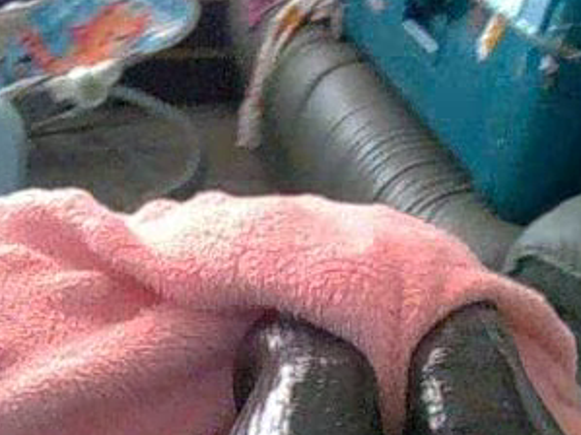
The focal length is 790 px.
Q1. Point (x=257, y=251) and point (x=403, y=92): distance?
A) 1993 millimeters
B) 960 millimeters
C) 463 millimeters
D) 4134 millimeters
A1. B) 960 millimeters

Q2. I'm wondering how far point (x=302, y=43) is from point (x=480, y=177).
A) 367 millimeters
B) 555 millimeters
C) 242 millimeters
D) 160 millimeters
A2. B) 555 millimeters

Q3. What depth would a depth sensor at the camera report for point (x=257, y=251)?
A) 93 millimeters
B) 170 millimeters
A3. A) 93 millimeters

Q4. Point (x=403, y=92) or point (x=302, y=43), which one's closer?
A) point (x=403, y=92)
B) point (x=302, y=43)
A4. A) point (x=403, y=92)

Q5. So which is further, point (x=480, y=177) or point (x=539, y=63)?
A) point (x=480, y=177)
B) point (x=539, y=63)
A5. A) point (x=480, y=177)

